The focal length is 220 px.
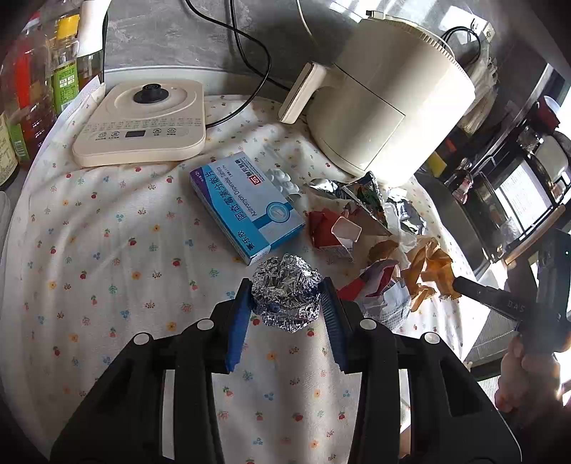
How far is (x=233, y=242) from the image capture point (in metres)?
0.182

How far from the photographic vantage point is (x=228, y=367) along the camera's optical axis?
6.1 centimetres

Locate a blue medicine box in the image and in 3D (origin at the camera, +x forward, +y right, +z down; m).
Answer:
(246, 203), at (0.194, -0.035, -0.022)

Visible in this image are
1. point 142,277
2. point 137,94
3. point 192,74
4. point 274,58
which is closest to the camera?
point 142,277

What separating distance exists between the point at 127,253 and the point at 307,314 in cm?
15.1

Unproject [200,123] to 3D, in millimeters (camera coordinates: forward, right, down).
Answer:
(237, -106, -131)

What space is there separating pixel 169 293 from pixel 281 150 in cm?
23.6

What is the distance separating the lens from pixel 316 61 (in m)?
0.358

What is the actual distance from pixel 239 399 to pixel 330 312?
0.106 meters

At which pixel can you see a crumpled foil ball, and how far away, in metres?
(285,294), 0.108 metres

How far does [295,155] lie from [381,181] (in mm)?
156

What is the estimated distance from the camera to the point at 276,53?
0.325m

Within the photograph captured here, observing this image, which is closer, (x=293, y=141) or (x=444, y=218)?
(x=293, y=141)

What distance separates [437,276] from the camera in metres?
0.212

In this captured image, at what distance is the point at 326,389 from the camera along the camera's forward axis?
0.145 meters

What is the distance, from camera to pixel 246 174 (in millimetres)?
211

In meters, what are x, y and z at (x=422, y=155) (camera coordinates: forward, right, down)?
(0.302, 0.229, -0.123)

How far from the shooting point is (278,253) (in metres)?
0.204

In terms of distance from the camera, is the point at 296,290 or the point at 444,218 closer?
the point at 296,290
